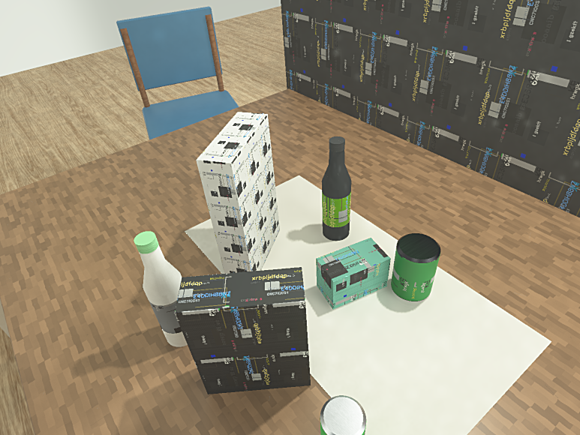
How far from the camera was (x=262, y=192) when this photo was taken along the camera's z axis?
0.764 metres

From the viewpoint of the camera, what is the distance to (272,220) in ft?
2.798

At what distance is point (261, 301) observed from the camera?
19.55 inches

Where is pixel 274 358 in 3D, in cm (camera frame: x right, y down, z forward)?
(-2.3, 20.1, 57.0)

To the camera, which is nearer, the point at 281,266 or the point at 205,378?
the point at 205,378

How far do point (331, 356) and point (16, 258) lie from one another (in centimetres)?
73.9

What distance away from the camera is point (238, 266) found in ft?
2.511

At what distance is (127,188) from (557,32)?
104.5 centimetres

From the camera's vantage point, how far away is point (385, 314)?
0.720 m

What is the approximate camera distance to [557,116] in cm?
83.2

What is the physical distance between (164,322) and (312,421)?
278 mm

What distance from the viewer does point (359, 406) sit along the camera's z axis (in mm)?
467

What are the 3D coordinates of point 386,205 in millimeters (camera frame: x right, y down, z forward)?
(233, -30, 962)

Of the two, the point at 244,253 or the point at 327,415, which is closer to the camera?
the point at 327,415

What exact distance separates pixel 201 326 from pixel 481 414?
1.382 feet

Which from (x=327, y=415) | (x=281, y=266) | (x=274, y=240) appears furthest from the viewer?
(x=274, y=240)

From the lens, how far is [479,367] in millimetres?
632
